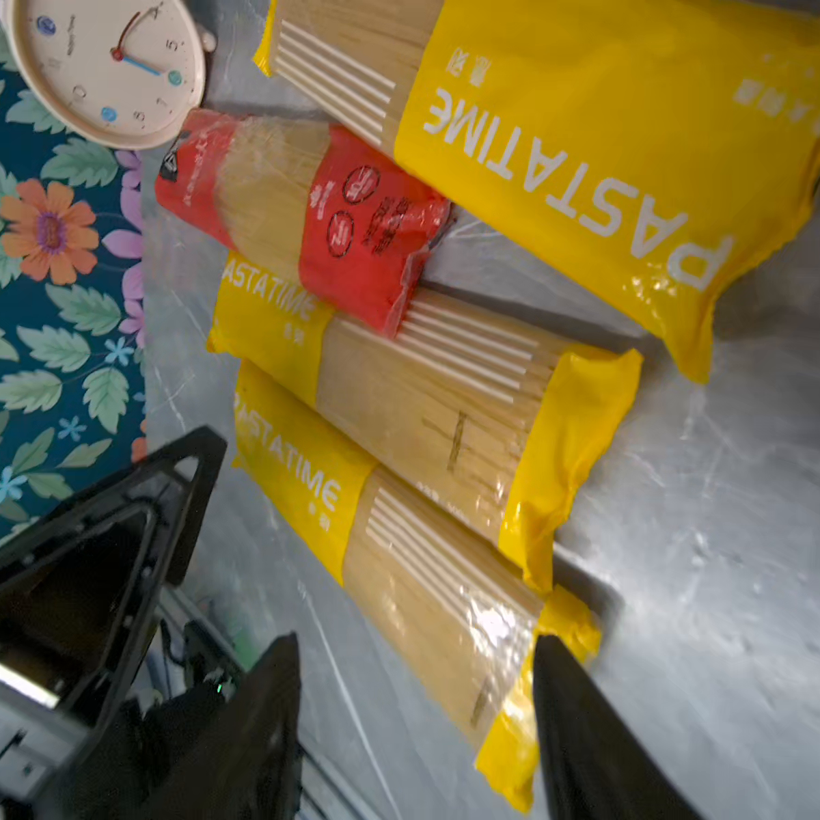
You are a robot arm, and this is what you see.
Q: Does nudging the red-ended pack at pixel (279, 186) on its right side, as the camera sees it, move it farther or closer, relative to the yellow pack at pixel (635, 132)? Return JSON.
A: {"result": "farther"}
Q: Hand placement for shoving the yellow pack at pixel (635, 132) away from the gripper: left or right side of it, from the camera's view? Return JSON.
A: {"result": "left"}
